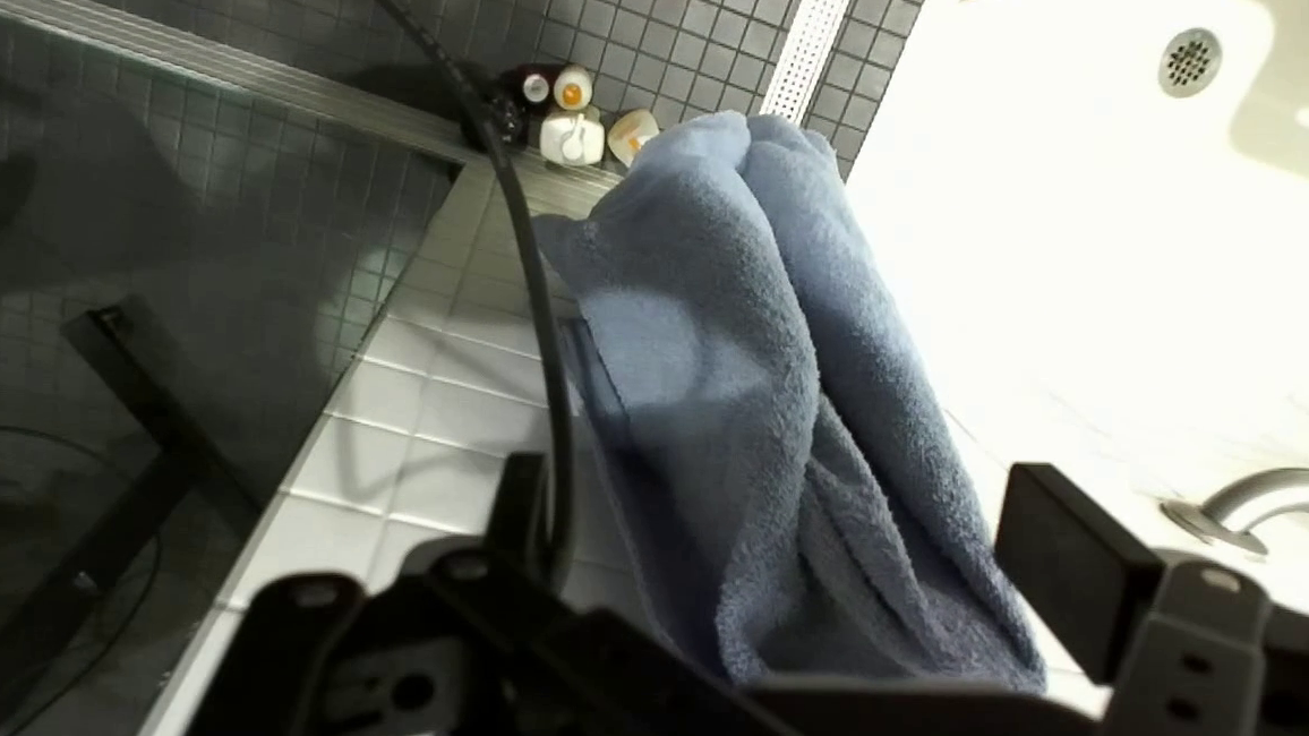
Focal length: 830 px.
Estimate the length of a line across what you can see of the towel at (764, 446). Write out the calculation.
Actual span ≈ 14.8 cm
Opposite edges: (624, 504), (926, 381)
Span in the image = √((926 − 624)² + (504 − 381)²) = 326 px
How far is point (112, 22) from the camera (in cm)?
111.8
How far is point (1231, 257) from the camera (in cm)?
150.8
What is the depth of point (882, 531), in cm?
27.7
